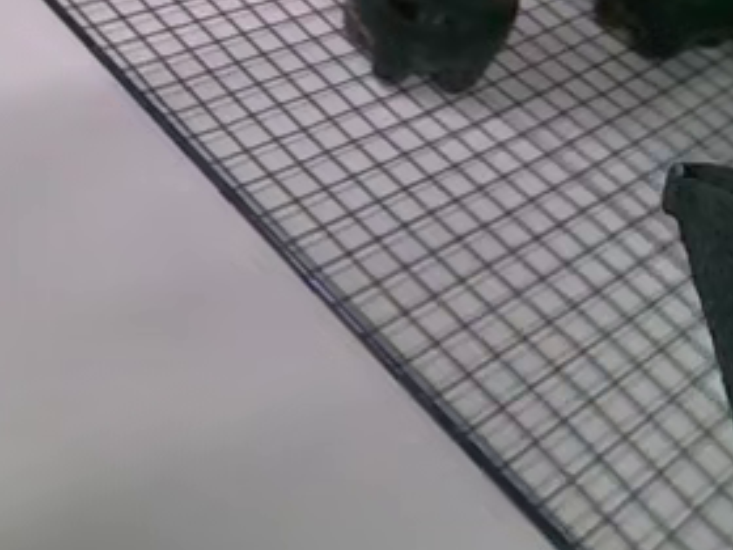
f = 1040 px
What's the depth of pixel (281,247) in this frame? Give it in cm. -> 31.3 centimetres.
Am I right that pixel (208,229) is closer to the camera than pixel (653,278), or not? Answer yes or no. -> Yes.
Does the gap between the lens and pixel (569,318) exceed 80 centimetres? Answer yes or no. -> No.
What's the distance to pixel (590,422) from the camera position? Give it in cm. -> 30.9 centimetres.
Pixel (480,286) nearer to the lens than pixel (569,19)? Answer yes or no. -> Yes.
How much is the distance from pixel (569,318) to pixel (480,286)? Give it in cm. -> 2.9 centimetres.
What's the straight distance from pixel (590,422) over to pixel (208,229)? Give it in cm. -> 12.2 centimetres.
